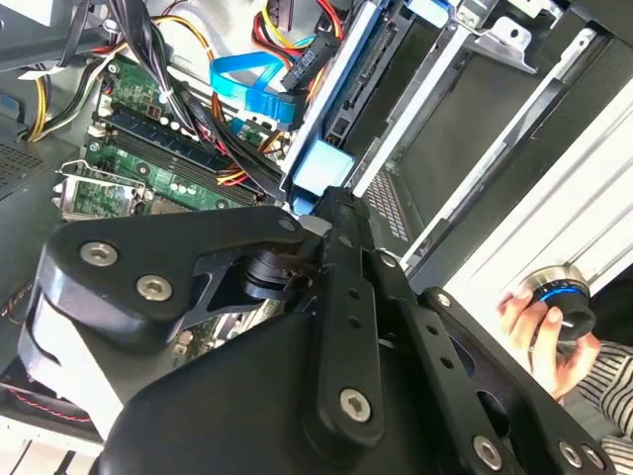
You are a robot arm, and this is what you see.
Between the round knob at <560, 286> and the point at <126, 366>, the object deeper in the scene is the round knob at <560, 286>.
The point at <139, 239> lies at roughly 79 mm from the camera.
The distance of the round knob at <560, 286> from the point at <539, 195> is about 102 mm.
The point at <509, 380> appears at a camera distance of 95 mm.
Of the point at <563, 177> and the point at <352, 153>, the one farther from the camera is the point at <563, 177>.
